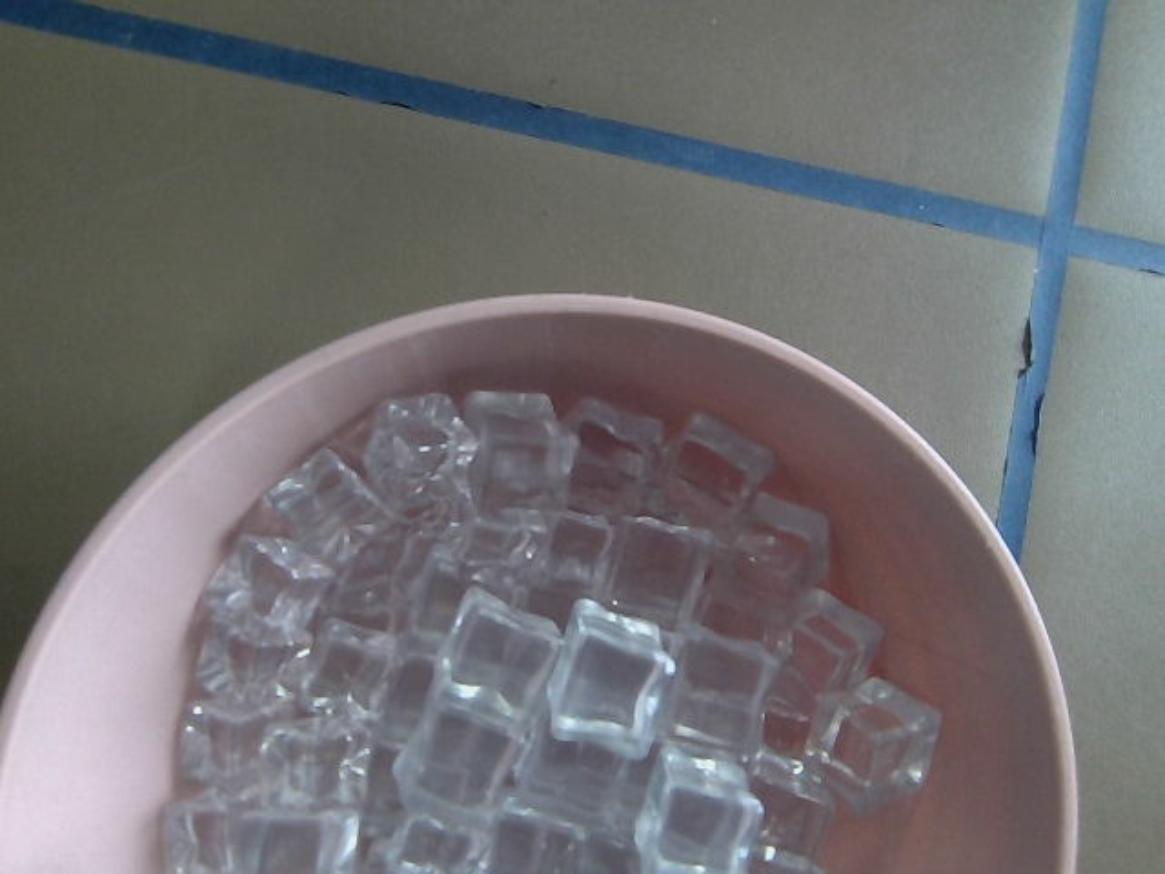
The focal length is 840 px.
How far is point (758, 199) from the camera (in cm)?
26.1
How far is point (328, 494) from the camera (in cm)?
19.0
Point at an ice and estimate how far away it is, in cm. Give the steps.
Pixel: (612, 672)
Edges: (592, 741), (629, 617)
Span in pixels = √((629 − 592)² + (741 − 617)²) = 129 px
True span ≈ 2.9 cm
Depth = focal length × true span / span in pixels = 840 × 2.9 / 129 = 18.9 cm
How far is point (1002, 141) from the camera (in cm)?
27.2
